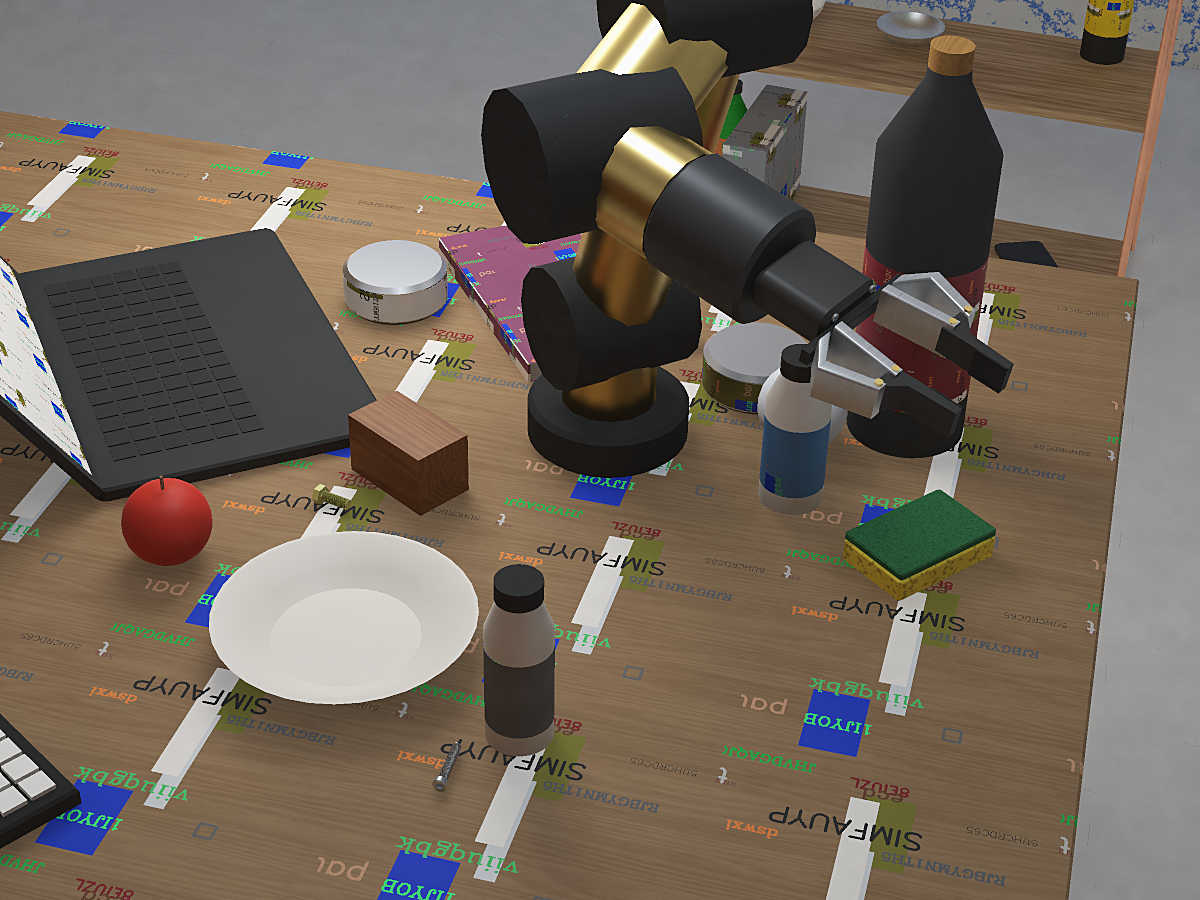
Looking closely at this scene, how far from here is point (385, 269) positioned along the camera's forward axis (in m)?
1.667

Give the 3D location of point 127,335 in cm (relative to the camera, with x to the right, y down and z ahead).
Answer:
(-37.3, -9.0, 161.9)

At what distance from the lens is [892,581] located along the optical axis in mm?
1384

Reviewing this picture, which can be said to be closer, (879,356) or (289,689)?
(879,356)

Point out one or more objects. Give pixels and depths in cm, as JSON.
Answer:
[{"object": "can", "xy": [395, 282], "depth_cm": 165.0}, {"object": "sponge", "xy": [918, 544], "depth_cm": 140.0}]

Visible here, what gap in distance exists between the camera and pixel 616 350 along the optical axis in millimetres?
1442

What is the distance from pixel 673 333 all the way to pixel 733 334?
0.480 feet

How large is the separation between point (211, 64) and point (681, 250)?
2507 millimetres

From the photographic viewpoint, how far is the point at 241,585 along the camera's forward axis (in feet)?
4.455

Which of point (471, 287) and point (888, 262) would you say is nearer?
point (888, 262)

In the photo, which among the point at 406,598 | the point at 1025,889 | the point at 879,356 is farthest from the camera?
the point at 406,598

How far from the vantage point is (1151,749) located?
7.078ft

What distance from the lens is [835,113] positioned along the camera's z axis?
3373 millimetres

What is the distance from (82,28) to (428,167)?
0.809 m

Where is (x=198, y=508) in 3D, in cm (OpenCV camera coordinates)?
(-27.1, 3.9, 138.4)

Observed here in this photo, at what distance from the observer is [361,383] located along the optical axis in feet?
5.156

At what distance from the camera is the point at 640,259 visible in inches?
54.43

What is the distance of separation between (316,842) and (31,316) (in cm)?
61.7
